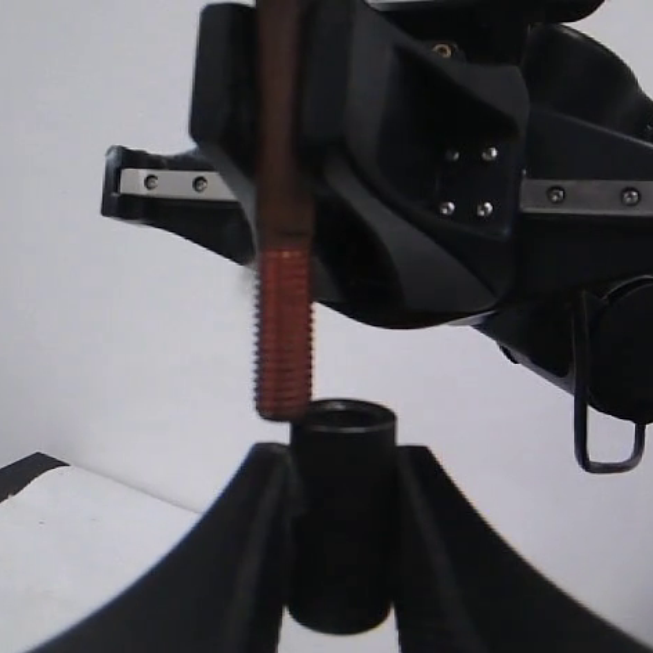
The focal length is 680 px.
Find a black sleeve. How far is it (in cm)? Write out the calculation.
Position in the image: (345, 519)
Edge pixels: (343, 634), (346, 400)
Apparent size = √((346 − 343)² + (634 − 400)²) = 234 px
Actual size ≈ 3.4 cm
Distance = focal length × actual size ÷ apparent size = 680 × 3.4 ÷ 234 = 9.9 cm
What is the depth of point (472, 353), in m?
0.67
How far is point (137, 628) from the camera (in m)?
0.07
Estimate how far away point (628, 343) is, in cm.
26.6
